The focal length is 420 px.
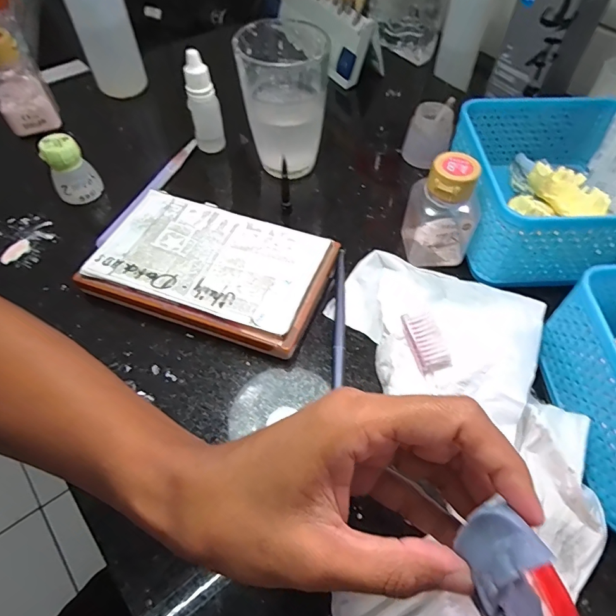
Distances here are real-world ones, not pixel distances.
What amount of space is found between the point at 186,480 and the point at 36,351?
0.110m

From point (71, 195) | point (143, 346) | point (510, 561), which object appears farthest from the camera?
point (71, 195)

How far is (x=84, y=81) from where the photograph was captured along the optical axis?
0.472 metres

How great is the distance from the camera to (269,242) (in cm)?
29.6

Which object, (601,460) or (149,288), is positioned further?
(149,288)

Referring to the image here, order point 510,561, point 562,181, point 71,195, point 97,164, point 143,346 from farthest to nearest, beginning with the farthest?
point 97,164, point 71,195, point 562,181, point 143,346, point 510,561

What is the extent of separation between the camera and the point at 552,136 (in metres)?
0.350

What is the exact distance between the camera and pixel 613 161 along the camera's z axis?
30.9 centimetres

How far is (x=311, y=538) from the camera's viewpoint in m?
0.141

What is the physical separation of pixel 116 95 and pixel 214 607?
45.1cm

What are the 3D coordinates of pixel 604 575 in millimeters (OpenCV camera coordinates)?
(146, 132, 190)

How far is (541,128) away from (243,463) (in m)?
0.349

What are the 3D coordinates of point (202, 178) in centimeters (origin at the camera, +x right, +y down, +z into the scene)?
(-9.6, -11.5, 39.7)

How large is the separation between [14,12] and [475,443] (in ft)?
2.397

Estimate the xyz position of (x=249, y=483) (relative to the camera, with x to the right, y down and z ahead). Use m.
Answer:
(-0.022, 0.066, 0.152)

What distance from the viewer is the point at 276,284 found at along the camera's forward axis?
0.898 feet

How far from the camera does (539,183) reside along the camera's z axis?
0.301 m

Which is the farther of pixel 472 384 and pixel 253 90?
pixel 253 90

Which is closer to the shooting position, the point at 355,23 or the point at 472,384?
the point at 472,384

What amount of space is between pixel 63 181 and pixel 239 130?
150 millimetres

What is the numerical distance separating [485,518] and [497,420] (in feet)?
0.319

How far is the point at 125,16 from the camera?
0.412 m

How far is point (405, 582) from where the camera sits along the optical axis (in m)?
0.134
